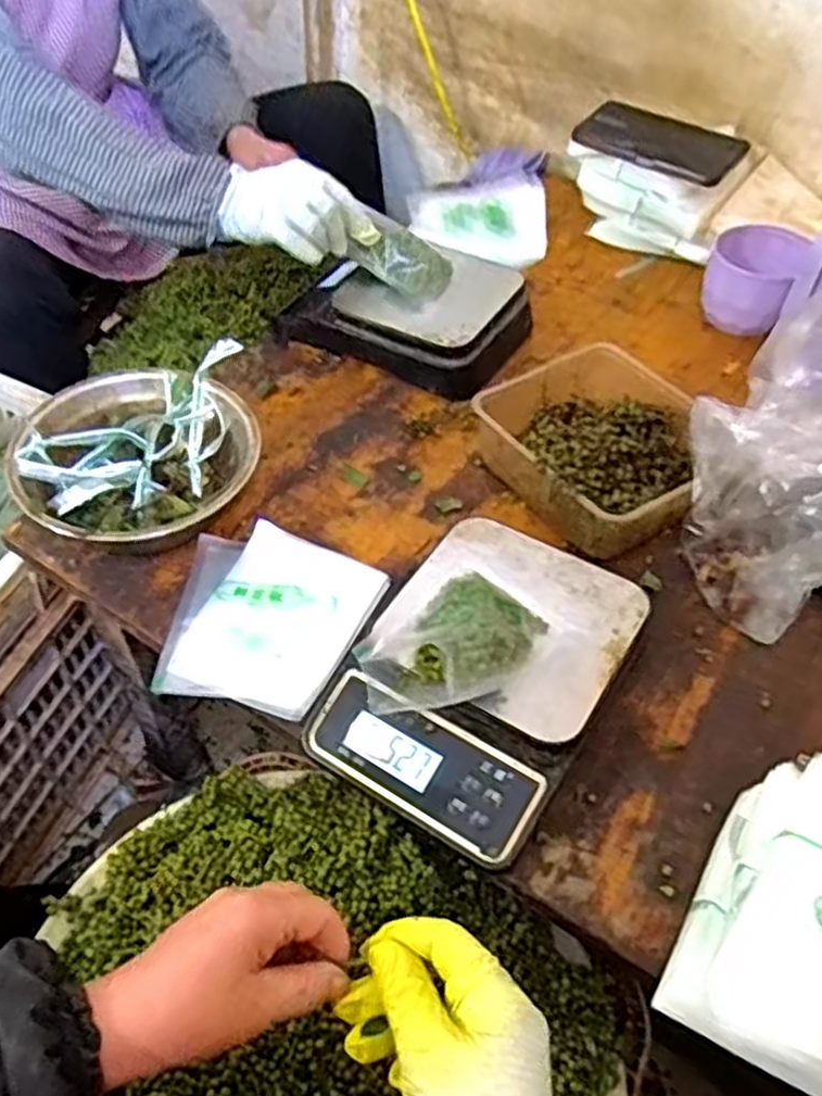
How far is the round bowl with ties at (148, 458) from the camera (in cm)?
67.1
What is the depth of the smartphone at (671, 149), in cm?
84.7
